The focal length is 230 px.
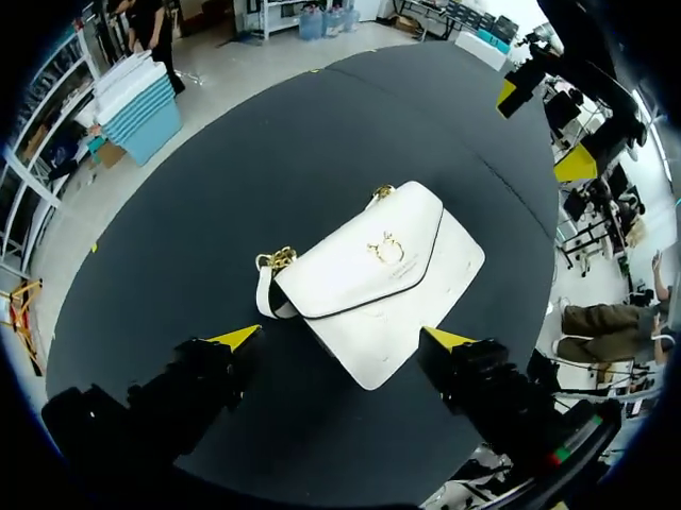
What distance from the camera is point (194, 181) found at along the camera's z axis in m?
0.275

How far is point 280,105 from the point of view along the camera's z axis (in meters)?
0.345

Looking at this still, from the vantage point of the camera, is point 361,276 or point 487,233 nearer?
point 361,276

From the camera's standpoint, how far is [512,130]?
0.470 metres

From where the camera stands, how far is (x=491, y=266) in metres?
0.296

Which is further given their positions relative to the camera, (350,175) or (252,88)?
(252,88)

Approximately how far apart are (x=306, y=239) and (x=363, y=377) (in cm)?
16.8

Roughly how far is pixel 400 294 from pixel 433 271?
0.046m

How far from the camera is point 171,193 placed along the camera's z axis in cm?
26.4

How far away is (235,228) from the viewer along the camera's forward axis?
262 millimetres

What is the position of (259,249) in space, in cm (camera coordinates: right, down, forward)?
(-9.7, -0.5, 25.8)

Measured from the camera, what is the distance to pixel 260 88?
154.6 cm

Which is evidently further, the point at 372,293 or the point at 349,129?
the point at 349,129

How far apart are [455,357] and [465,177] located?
0.372 metres

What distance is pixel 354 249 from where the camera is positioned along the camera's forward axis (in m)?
0.215

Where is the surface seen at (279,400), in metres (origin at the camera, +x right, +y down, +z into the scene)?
(-0.068, 0.165, 0.207)

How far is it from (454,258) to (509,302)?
173 mm

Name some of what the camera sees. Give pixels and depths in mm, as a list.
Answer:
- bag (372, 281): 203 mm
